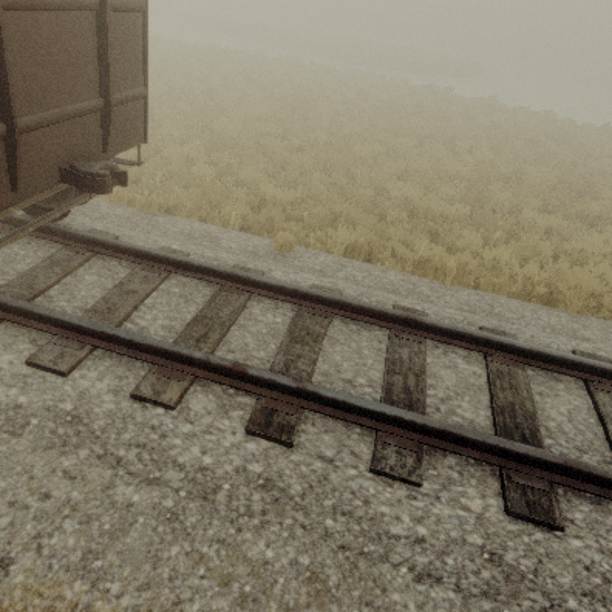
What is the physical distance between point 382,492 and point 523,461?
1.20 m

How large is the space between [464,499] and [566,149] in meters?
16.4

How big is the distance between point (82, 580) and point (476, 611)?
2434 millimetres

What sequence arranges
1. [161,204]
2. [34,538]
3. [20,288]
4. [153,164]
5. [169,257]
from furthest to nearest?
[153,164] > [161,204] > [169,257] > [20,288] > [34,538]

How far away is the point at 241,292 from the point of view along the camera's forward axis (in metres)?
5.52

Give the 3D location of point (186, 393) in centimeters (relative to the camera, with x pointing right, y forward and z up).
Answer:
(-102, 415, -73)

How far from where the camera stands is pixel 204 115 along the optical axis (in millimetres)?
13314

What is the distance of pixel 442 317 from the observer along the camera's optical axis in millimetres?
5905

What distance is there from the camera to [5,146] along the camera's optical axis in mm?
3900

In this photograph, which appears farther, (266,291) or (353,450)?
(266,291)

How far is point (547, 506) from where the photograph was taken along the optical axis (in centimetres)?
377

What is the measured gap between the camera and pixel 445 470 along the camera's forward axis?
13.0 feet

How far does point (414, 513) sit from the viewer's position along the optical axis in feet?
11.8

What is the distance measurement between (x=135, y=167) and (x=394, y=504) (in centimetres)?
824

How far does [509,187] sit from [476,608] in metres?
10.2

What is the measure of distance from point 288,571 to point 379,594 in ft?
1.92

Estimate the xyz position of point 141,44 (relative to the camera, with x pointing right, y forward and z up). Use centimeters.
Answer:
(-193, 553, 306)

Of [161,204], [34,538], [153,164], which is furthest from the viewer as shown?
[153,164]

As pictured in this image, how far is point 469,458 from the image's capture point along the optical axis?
13.5ft

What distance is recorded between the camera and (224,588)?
3067mm

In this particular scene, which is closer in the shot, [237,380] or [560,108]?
[237,380]

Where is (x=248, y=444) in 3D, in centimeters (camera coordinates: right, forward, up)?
(-46, 382, -105)

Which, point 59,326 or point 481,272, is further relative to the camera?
point 481,272
